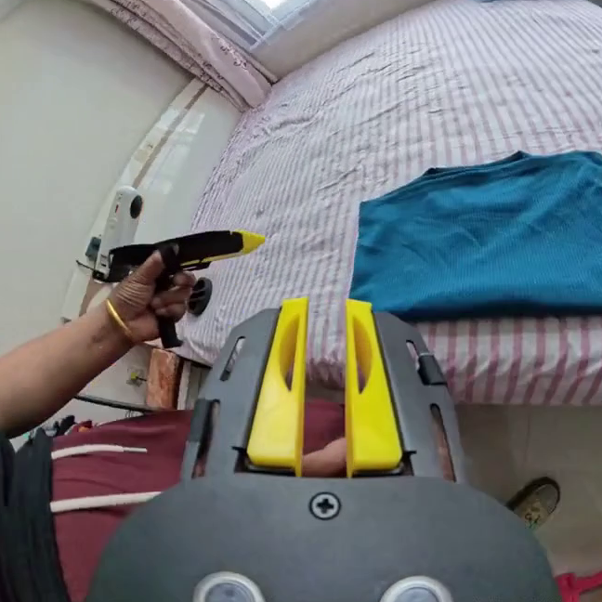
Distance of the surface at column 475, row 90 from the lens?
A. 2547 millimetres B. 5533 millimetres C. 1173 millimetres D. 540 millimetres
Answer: D. 540 millimetres
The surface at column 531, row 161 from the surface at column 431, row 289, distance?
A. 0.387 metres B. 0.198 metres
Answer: A. 0.387 metres
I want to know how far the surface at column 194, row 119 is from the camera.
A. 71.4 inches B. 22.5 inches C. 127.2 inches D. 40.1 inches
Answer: A. 71.4 inches
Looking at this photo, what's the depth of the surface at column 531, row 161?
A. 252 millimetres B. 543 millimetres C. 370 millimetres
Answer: C. 370 millimetres
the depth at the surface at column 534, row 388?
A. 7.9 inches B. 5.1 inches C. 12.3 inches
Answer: C. 12.3 inches
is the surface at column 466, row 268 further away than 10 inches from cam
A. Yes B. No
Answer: A. Yes
